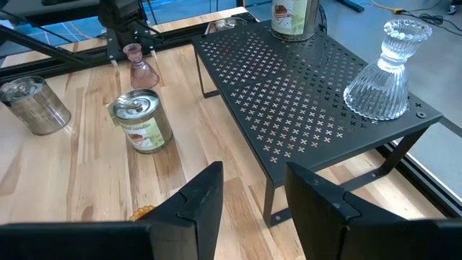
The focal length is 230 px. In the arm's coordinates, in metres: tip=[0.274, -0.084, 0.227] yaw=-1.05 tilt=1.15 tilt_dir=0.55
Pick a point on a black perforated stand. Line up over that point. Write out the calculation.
Black perforated stand: pixel (281, 79)
Spot straight below the gripper: below the picture
Error right in the picture ≈ 0.046 m
Error up in the picture ≈ 0.211 m
Picture right, in the arm's axes = (cos(yaw), sin(yaw)) = (cos(-1.05), sin(-1.05)) = (0.498, -0.867)
Picture up, in the arm's axes = (-sin(yaw), cos(yaw)) = (0.867, 0.498)
Move = error right × picture right + error up × picture up = 0.046 × (0.498, -0.867) + 0.211 × (0.867, 0.498) = (0.206, 0.065) m
Target = tip + move = (0.274, -0.084) + (0.206, 0.065) = (0.480, -0.019) m
Distance to move = √(0.206² + 0.065²) = 0.216 m
Already lined up (within 0.02 m)? 0.216 ≥ 0.02, so no
